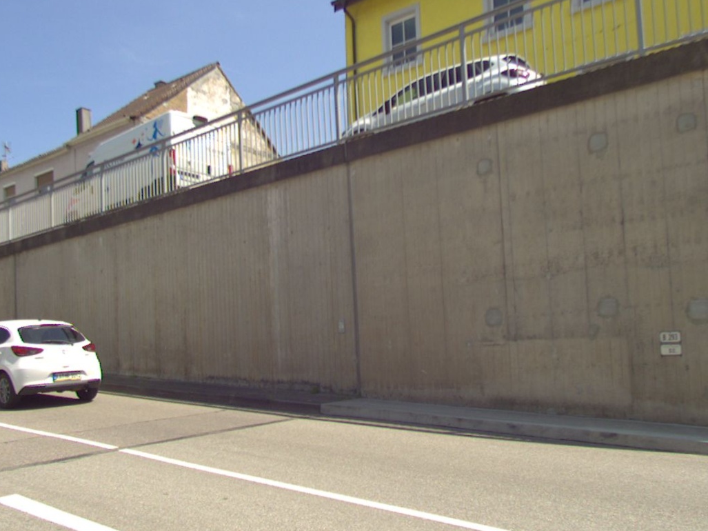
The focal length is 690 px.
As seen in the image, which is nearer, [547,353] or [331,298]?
[547,353]

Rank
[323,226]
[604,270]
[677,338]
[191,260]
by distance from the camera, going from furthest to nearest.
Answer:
1. [191,260]
2. [323,226]
3. [604,270]
4. [677,338]

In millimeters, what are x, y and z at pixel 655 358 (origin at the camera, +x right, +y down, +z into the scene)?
(3698, 1123, 8744)

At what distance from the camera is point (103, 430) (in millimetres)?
9779

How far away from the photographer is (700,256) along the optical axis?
28.3ft

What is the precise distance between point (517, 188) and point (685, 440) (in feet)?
12.6

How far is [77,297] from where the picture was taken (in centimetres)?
1676

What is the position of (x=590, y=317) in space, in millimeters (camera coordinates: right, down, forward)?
(3088, 674, 9285)

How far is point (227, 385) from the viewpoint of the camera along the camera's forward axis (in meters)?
13.2

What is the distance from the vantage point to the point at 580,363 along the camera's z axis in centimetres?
928

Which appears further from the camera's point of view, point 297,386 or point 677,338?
point 297,386

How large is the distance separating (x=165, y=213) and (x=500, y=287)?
7.79 meters

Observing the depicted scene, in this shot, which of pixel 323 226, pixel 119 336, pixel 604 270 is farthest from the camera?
pixel 119 336

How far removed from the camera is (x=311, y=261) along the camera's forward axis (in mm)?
12104

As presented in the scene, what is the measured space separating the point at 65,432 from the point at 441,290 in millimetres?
5886

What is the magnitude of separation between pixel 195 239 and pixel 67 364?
4242mm

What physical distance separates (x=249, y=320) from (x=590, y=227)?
638 cm

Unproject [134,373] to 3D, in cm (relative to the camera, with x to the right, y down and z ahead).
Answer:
(-490, 233, 1489)

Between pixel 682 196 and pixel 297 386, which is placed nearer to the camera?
pixel 682 196

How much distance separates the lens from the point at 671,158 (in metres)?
8.91

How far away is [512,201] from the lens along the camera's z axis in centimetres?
1003

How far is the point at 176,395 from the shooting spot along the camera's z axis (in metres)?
13.2

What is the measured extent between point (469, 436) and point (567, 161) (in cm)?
384
